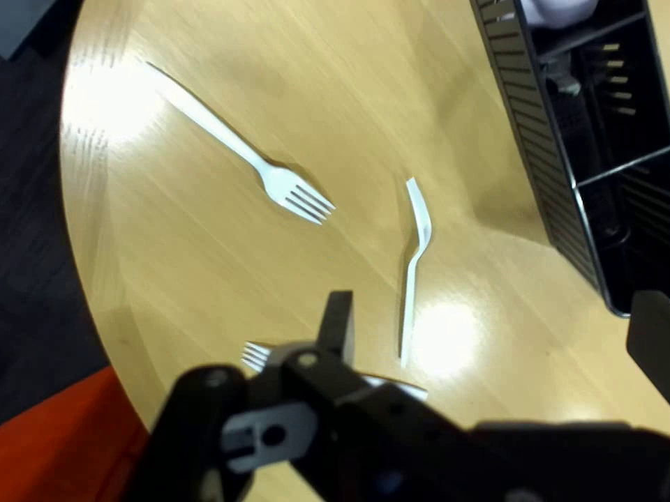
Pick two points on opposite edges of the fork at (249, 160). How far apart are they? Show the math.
Physical size ≈ 14.7 cm
Opposite edges: (155, 87), (325, 218)
Size in pixels = sqrt((325 - 155)^2 + (218 - 87)^2) = 215 px
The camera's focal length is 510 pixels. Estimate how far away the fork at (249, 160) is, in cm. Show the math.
Distance = focal length * physical size / size in pixels = 510 * 14.7 / 215 = 34.9 cm
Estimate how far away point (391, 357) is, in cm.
43.8
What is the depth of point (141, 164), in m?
0.364
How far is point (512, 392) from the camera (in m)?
0.468
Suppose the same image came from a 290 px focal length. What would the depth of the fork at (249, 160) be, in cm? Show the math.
Distance = focal length * physical size / size in pixels = 290 * 14.7 / 215 = 19.8 cm
